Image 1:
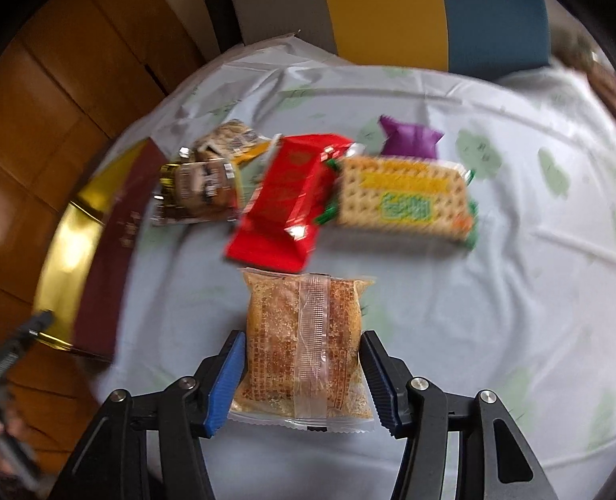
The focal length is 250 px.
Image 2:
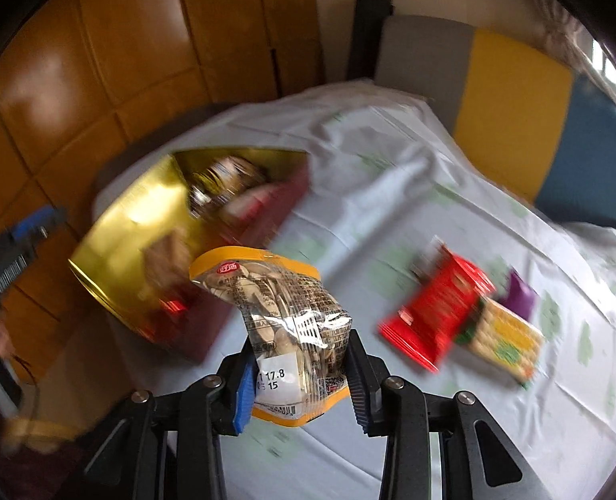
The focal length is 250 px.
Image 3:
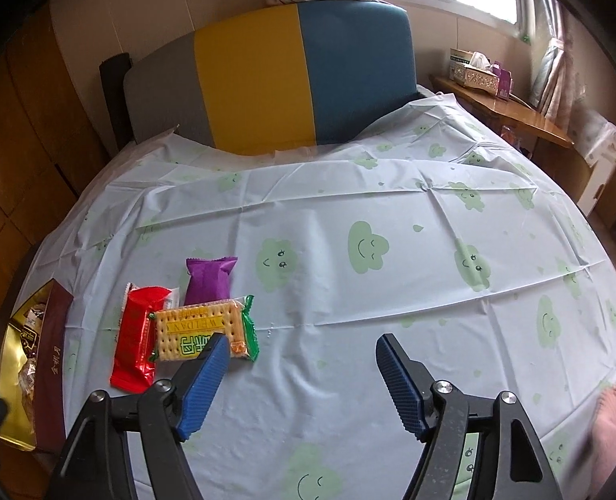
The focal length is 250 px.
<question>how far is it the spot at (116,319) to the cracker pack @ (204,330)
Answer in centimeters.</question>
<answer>15.0</answer>
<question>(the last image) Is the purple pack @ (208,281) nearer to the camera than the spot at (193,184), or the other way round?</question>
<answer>purple pack @ (208,281)</answer>
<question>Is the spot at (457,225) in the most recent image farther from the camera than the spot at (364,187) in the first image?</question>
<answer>Yes</answer>
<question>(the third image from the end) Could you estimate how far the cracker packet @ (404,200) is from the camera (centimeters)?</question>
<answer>14.0</answer>
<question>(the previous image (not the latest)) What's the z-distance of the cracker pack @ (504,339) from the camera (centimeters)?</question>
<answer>15.6</answer>
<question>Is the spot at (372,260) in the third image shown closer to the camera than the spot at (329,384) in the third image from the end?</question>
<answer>No</answer>
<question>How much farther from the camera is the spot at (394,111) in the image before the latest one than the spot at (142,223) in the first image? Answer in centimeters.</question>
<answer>24.2</answer>
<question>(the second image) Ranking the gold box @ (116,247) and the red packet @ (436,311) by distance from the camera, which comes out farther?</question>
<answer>gold box</answer>
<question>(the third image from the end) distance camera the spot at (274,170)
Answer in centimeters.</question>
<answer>17.4</answer>
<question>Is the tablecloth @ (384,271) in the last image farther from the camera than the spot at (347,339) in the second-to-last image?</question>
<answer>Yes</answer>
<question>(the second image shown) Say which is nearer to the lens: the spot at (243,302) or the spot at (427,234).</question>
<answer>spot at (243,302)</answer>
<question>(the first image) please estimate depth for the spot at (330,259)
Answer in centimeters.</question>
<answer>15.6</answer>
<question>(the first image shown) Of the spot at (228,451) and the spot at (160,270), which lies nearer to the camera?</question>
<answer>spot at (228,451)</answer>
